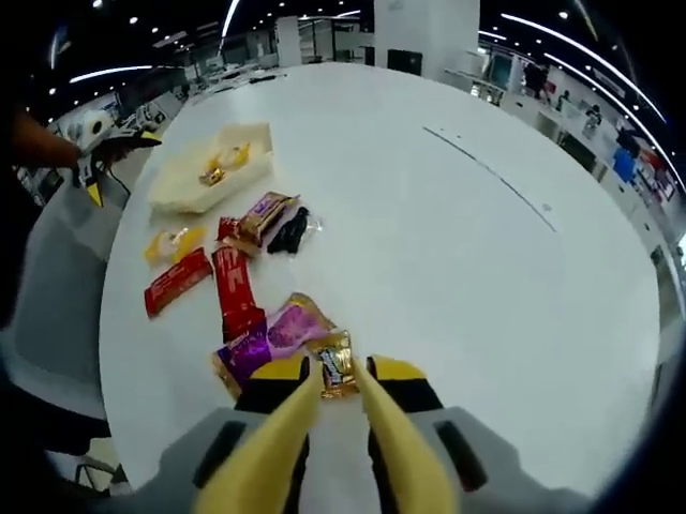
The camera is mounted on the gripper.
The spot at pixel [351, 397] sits 4.8 inches from the camera.
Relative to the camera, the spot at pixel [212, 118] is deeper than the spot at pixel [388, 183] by 10.1 inches.
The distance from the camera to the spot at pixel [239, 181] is 9.4 inches.
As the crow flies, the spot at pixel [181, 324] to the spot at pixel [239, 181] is 6.8 inches.
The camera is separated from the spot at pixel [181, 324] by 6.0 inches.
